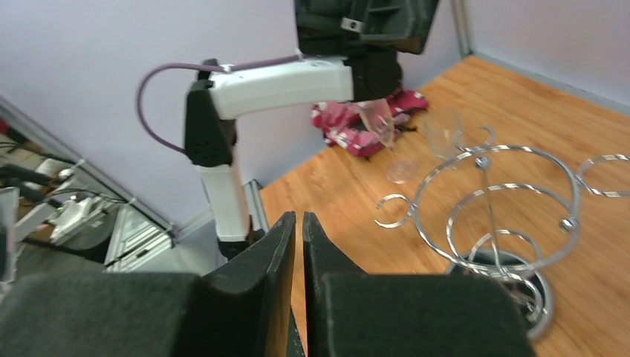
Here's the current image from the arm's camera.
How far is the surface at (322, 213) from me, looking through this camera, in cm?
around 75.0 centimetres

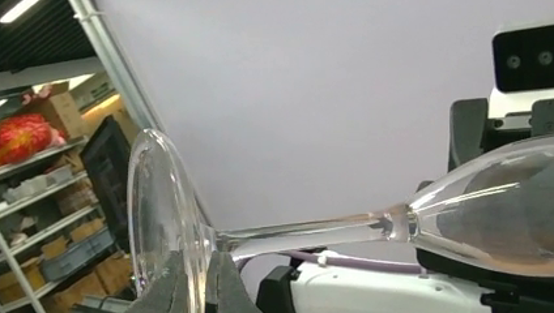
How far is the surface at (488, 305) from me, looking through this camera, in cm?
around 42.3 centimetres

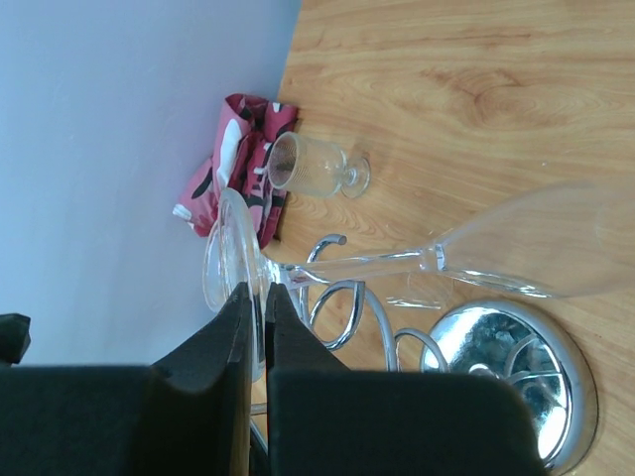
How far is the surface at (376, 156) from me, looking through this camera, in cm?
around 53.7 centimetres

